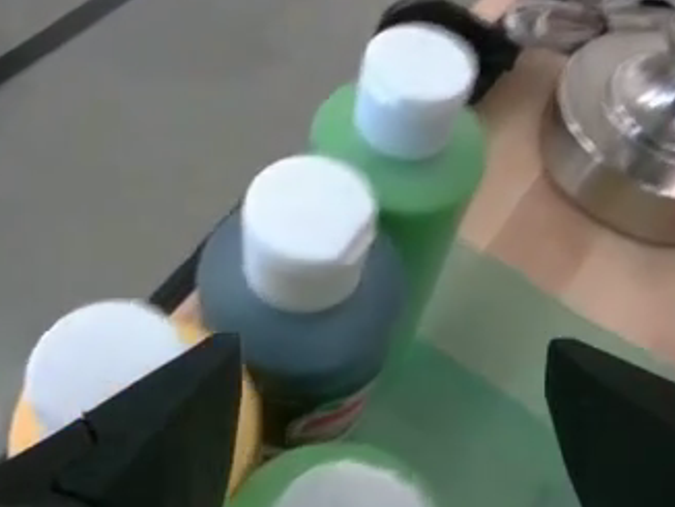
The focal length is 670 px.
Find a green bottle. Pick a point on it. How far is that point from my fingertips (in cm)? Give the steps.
Where the fingertips would meet: pixel (397, 363), depth ≈ 11.0 cm
Green bottle: pixel (396, 125), depth ≈ 16.3 cm
Forward = object depth - fingertip depth = 16.3 - 11.0 = 5.3 cm
Right of the fingertips ≈ 0.5 cm
Down from the fingertips ≈ -4.8 cm
Straight-line distance = √(forward² + right² + down²) = √(5.3² + 0.5² + (-4.8)²) = 7.2 cm
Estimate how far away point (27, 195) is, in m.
1.351
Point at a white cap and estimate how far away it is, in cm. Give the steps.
Pixel: (419, 63)
Edge pixels: (390, 153), (433, 25)
Span in the image = √((433 - 390)² + (153 - 25)²) = 135 px
Real span ≈ 3.3 cm
Distance from the camera = focal length · real span / span in the image = 670 · 3.3 / 135 = 16.4 cm
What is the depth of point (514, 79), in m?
0.400
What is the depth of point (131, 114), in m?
1.495
